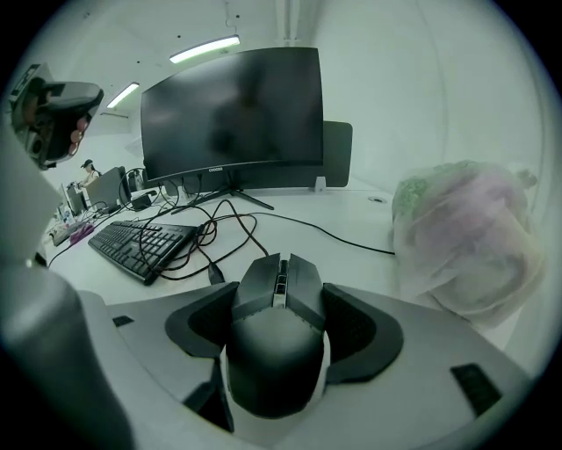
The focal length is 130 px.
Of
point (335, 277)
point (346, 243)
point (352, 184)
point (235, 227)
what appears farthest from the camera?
point (352, 184)

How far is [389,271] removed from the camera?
0.16 meters

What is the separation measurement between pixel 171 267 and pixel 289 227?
0.754 feet

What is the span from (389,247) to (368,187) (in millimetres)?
488

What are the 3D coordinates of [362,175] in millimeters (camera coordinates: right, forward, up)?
(518, 740, 293)

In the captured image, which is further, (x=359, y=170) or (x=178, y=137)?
(x=359, y=170)

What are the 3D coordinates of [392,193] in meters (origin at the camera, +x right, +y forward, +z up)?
(0.510, 0.496, 0.127)

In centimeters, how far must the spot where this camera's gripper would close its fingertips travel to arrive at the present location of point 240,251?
12.1

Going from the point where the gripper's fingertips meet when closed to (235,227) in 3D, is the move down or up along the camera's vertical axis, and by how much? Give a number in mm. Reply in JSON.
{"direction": "up", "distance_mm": 41}

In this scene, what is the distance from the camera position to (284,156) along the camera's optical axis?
1.144 feet

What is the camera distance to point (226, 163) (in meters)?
0.36

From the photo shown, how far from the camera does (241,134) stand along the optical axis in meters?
0.32

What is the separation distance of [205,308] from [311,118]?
16.77 inches

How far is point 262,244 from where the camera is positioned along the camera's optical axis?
0.754 ft

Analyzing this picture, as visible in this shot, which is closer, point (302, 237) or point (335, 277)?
point (335, 277)

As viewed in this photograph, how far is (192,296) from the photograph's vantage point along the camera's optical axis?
0.07 metres

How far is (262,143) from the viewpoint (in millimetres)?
334

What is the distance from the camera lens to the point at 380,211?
0.34 meters

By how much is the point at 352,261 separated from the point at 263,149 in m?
0.34

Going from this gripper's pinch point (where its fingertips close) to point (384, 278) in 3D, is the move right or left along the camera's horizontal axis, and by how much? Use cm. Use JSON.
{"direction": "right", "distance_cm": 15.1}

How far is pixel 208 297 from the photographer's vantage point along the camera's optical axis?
0.07m

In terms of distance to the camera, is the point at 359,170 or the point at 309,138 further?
the point at 359,170

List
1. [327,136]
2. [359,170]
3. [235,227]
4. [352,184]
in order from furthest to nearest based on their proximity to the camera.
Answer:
[359,170], [352,184], [327,136], [235,227]

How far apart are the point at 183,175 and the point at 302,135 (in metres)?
0.39

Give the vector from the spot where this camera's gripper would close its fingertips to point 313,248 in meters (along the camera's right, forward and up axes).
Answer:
(0.063, 0.110, 0.008)

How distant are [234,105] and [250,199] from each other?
0.28 m

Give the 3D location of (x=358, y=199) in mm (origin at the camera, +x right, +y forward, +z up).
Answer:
(272, 420, 75)
